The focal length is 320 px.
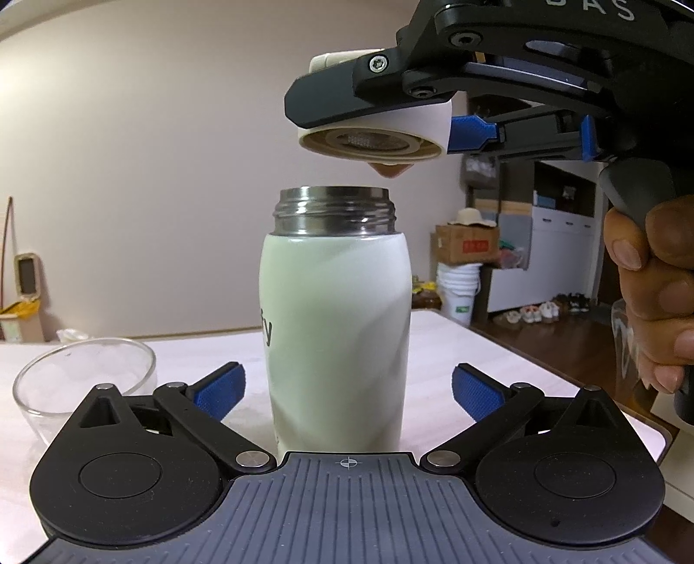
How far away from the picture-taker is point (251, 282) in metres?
1.622

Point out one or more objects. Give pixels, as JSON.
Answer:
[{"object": "clear glass bowl", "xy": [82, 382]}, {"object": "pale-green steel bottle", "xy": [338, 330]}, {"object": "white table", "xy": [468, 347]}]

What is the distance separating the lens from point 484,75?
62 mm
